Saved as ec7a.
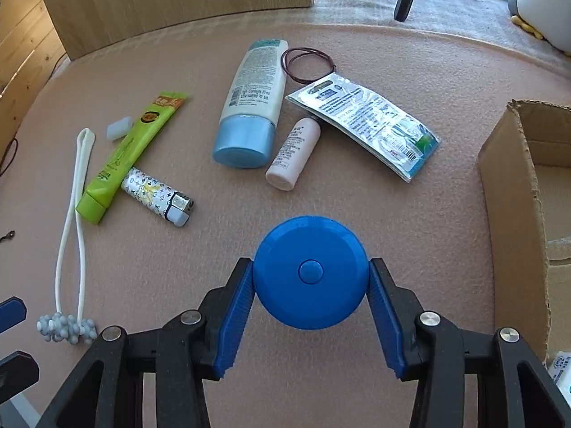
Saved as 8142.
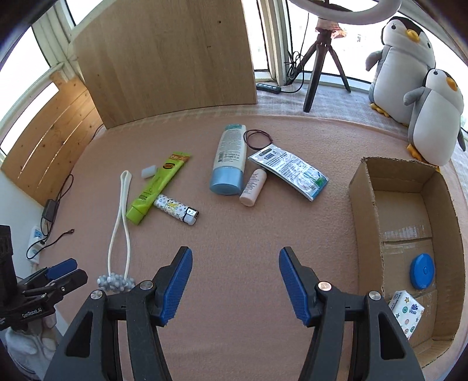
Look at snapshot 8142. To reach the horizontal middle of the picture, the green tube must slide right.
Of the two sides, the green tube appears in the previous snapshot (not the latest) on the left.
